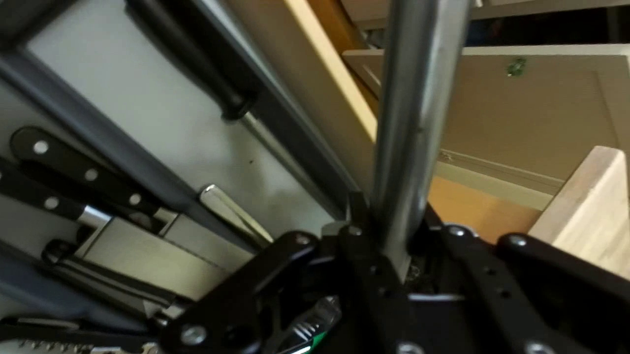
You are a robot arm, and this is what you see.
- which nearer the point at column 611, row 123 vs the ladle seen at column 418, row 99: The ladle seen at column 418, row 99
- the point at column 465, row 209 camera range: 0.392 meters
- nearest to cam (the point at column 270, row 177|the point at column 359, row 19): The point at column 270, row 177
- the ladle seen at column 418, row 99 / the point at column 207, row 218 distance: 0.251 meters
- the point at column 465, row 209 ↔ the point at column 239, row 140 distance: 0.250 meters
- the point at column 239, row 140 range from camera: 0.323 meters
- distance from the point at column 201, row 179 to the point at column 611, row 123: 0.717 meters
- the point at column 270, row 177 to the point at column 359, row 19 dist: 0.918 meters
